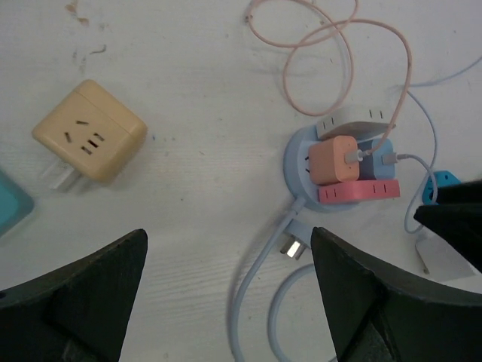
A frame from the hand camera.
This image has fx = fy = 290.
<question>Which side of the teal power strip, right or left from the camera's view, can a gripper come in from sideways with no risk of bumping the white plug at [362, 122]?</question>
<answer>left</answer>
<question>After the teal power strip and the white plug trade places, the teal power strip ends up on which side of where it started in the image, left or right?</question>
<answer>right</answer>
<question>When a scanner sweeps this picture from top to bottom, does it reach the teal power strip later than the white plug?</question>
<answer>yes</answer>
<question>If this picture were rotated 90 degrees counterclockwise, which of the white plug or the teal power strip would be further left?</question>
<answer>the white plug</answer>
